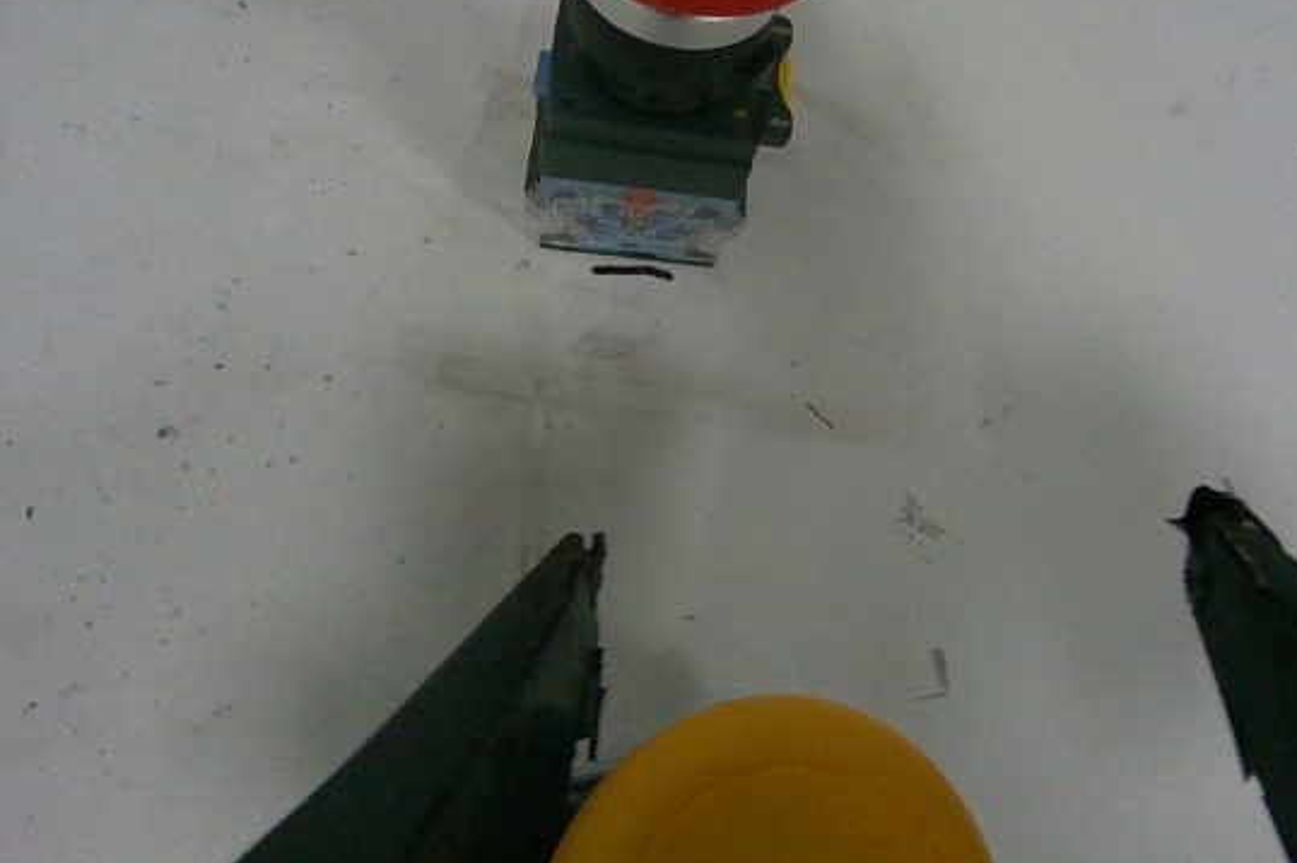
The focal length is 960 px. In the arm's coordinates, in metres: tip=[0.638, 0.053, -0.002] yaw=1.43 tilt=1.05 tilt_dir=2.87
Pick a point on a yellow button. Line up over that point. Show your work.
Yellow button: at (772, 796)
Spot straight below the gripper: (737, 645)
Offset right in the image: about -0.011 m (as if seen from straight overhead; perspective puts the point's pixel right of the landing spot)
Offset up in the image: about -0.026 m
Image right, in the arm's axes = (cos(yaw), sin(yaw)) = (cos(1.43), sin(1.43)) = (0.140, 0.990)
Image up, in the arm's axes = (-sin(yaw), cos(yaw)) = (-0.990, 0.140)
Move = offset right * image right + offset up * image up = -0.011 * (0.140, 0.990) + (-0.026) * (-0.990, 0.140) = (0.024, -0.015) m
Goal = tip + move = (0.638, 0.053) + (0.024, -0.015) = (0.662, 0.038) m
Length of the move = sqrt(0.024^2 + (-0.015)^2) = 0.028 m
Lined up before moving (within 0.02 m)? 0.028 >= 0.02, so no
